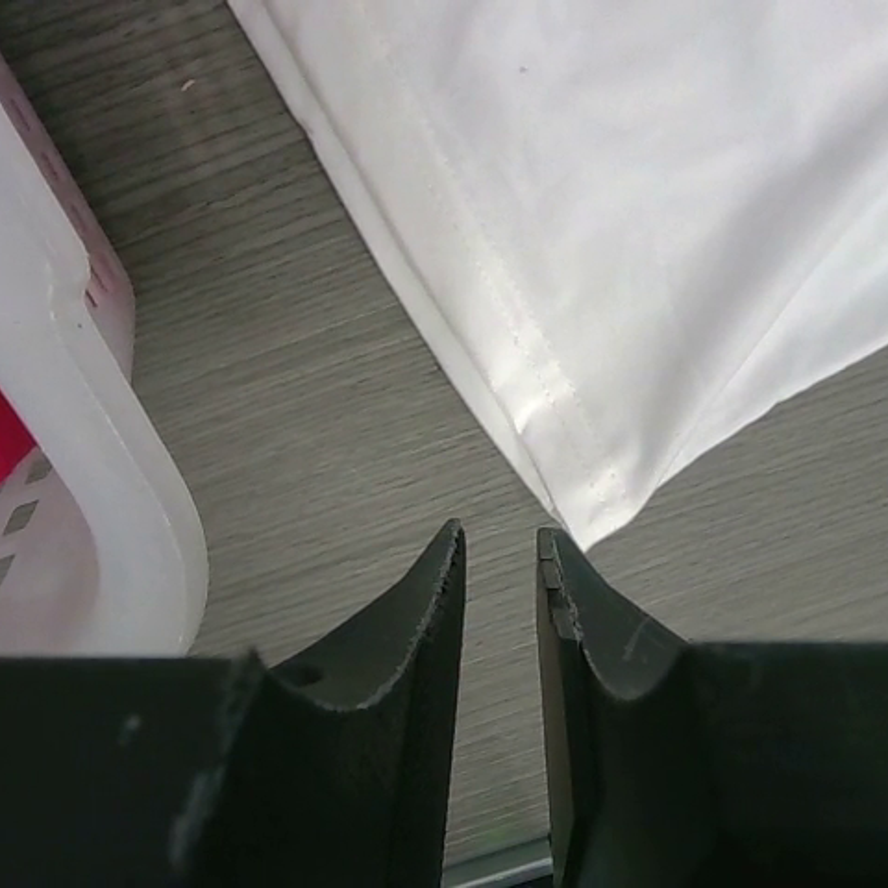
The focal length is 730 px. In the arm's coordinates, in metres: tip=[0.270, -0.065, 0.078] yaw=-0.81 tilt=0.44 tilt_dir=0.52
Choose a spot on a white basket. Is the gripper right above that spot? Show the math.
White basket: at (82, 555)
Where the gripper would land: (481, 412)
Gap right in the image ≈ -0.068 m
Gap up in the image ≈ 0.017 m (measured in the arm's xy plane; from this camera angle, the point appears below the landing spot)
Image right, in the arm's axes = (cos(yaw), sin(yaw)) = (cos(-0.81), sin(-0.81)) = (0.689, -0.724)
Image up, in the arm's axes = (-sin(yaw), cos(yaw)) = (0.724, 0.689)
Move = gap right × image right + gap up × image up = -0.068 × (0.689, -0.724) + 0.017 × (0.724, 0.689) = (-0.035, 0.061) m
New position = tip + move = (0.270, -0.065) + (-0.035, 0.061) = (0.235, -0.004) m
Distance to move = √((-0.035)² + 0.061²) = 0.070 m
Lined up (within 0.02 m)? 0.070 ≥ 0.02, so no
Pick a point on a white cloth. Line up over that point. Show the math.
White cloth: at (644, 213)
Where the gripper would land: (481, 412)
Gap right in the image ≈ 0.043 m
Gap up in the image ≈ 0.055 m
Image right, in the arm's axes = (cos(yaw), sin(yaw)) = (cos(-0.81), sin(-0.81)) = (0.689, -0.724)
Image up, in the arm's axes = (-sin(yaw), cos(yaw)) = (0.724, 0.689)
Move = gap right × image right + gap up × image up = 0.043 × (0.689, -0.724) + 0.055 × (0.724, 0.689) = (0.069, 0.007) m
New position = tip + move = (0.270, -0.065) + (0.069, 0.007) = (0.339, -0.058) m
Distance to move = √(0.069² + 0.007²) = 0.069 m
Lined up before moving (within 0.02 m)? 0.069 ≥ 0.02, so no
